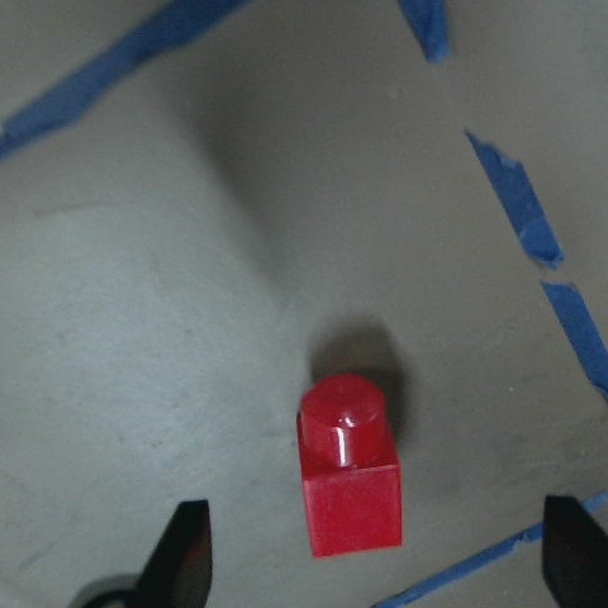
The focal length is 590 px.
Query: Point to the red block, then give the depth in mm.
Result: 350,485, 185 mm
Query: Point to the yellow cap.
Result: not in the image
